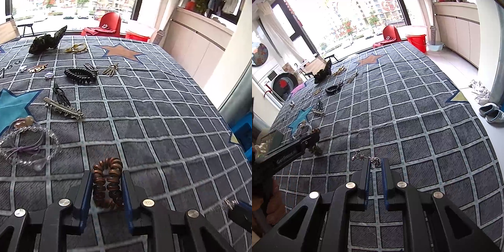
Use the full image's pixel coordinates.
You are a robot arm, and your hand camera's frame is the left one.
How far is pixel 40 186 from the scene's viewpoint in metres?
0.124

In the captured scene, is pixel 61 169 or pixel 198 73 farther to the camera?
pixel 198 73

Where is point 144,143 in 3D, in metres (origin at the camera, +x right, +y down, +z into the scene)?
(0.025, 0.023, 0.195)

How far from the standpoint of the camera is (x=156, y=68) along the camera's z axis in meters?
0.361

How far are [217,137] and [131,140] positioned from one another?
0.186 metres

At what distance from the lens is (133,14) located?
1660 millimetres

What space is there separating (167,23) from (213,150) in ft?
6.904

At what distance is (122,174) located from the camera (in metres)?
0.110

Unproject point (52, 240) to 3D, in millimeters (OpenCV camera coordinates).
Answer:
(-30, 49, 43)

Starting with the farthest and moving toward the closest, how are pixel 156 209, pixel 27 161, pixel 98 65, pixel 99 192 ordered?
pixel 98 65 → pixel 27 161 → pixel 99 192 → pixel 156 209

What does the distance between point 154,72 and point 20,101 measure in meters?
0.295

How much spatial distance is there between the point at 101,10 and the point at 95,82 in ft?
6.611

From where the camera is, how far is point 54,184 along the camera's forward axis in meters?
0.130

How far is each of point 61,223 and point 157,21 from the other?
7.466ft

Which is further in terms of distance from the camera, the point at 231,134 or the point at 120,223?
the point at 231,134

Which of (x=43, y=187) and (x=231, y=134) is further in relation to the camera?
(x=231, y=134)

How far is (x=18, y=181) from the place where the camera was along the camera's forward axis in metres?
0.119

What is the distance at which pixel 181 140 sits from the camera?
0.711ft

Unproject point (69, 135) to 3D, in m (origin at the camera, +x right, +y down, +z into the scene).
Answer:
(-0.069, 0.011, 0.173)

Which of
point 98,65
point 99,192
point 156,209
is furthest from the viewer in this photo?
point 98,65

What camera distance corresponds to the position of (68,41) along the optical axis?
39.7cm

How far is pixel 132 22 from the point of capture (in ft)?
5.278

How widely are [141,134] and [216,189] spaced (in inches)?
5.61
